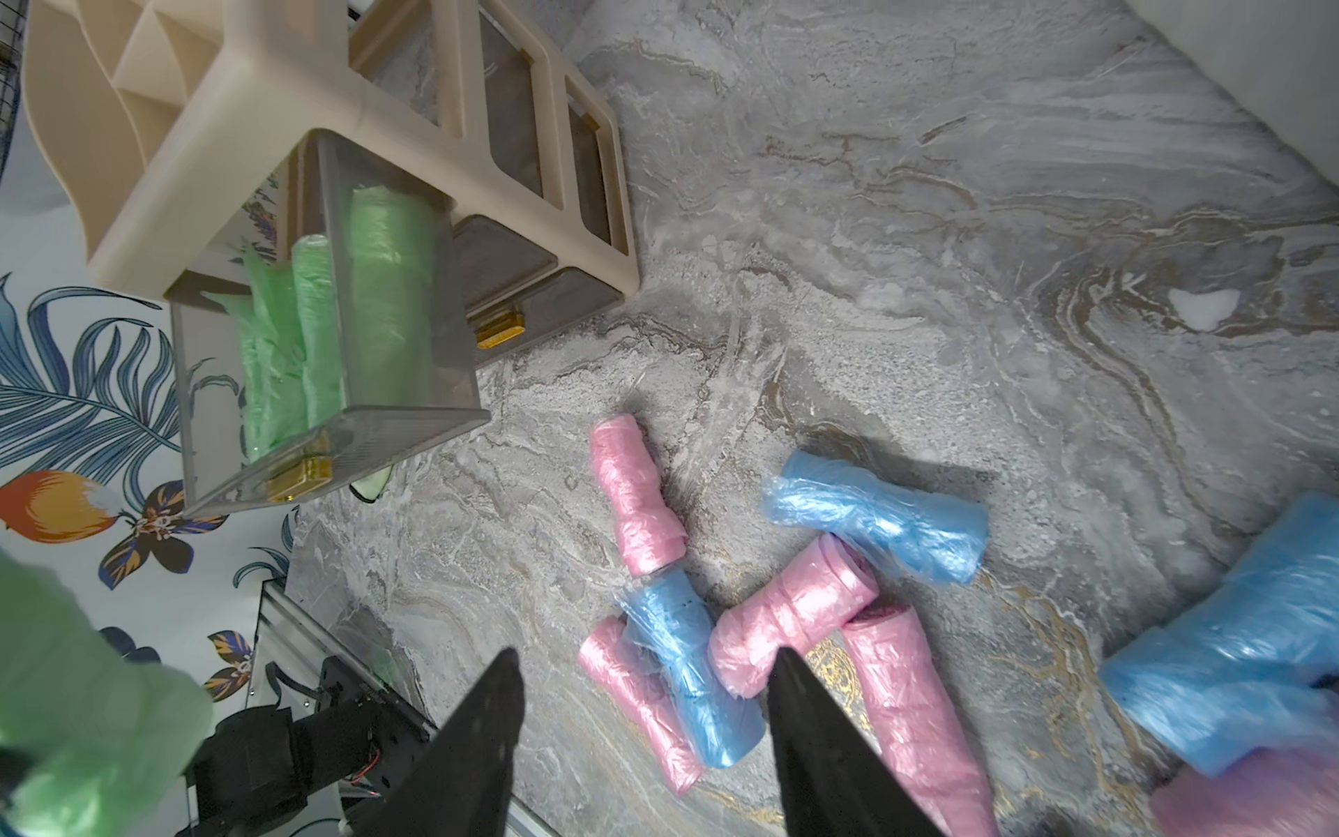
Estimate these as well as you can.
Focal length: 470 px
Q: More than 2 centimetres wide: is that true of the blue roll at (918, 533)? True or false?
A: True.
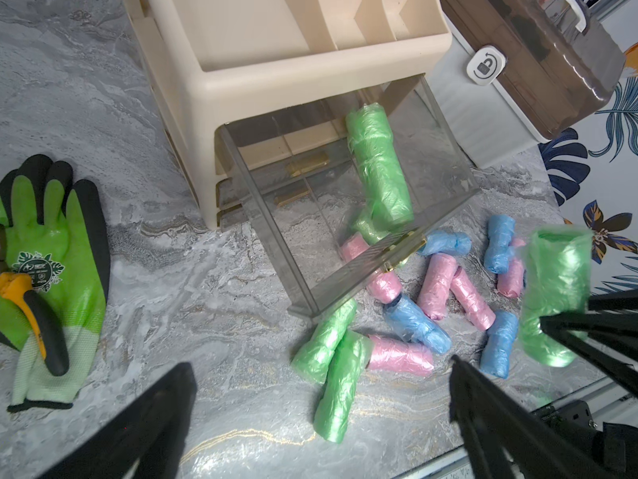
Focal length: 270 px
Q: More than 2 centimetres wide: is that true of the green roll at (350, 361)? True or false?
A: True.
